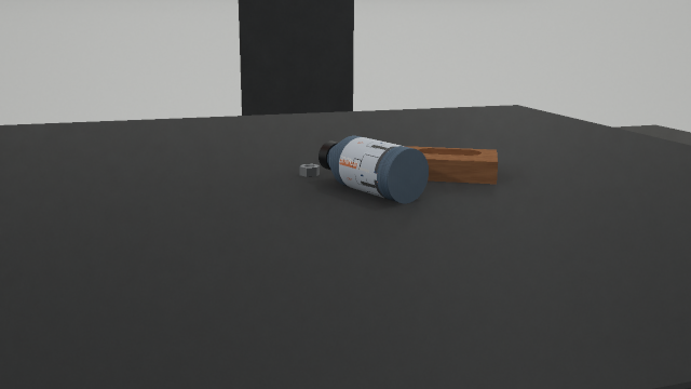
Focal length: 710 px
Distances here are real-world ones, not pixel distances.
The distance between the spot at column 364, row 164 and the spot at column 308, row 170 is 0.112 m.
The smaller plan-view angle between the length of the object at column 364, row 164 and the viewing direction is 38 deg.
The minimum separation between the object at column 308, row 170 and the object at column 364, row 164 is 0.017 m.
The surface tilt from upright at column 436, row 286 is 90 deg.
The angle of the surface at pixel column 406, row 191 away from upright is 0 deg.
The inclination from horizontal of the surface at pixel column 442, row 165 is 89 deg.
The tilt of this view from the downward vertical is 75 deg.
